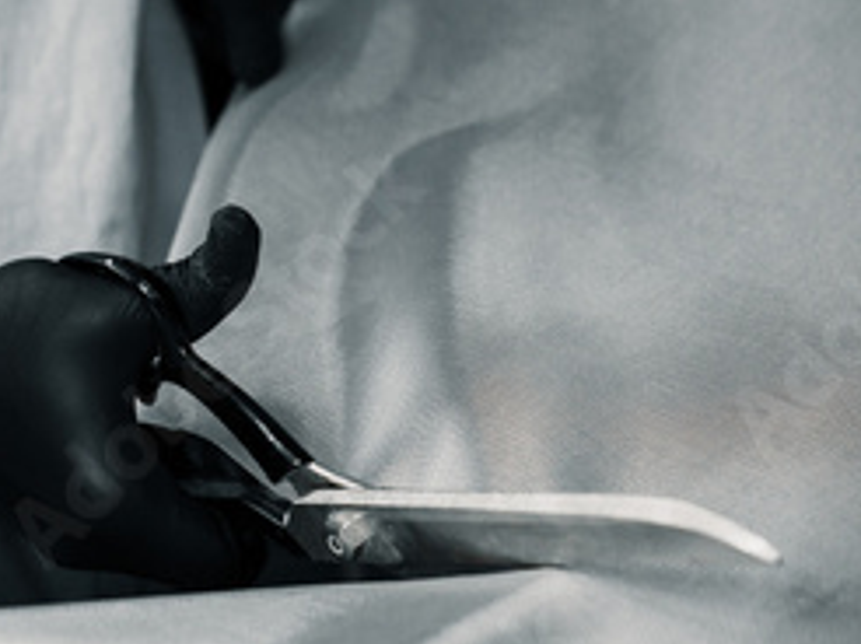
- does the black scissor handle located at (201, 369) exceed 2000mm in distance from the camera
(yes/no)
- no
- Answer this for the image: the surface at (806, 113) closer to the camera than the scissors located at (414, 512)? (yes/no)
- no
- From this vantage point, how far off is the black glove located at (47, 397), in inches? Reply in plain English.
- The z-distance from the camera to the black glove located at (47, 397) is 35.5in.
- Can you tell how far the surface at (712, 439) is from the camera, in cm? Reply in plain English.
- The surface at (712, 439) has a depth from the camera of 89.0cm.
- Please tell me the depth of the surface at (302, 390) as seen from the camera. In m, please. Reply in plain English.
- The z-distance from the camera to the surface at (302, 390) is 0.962m.
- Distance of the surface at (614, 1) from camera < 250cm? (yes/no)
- yes
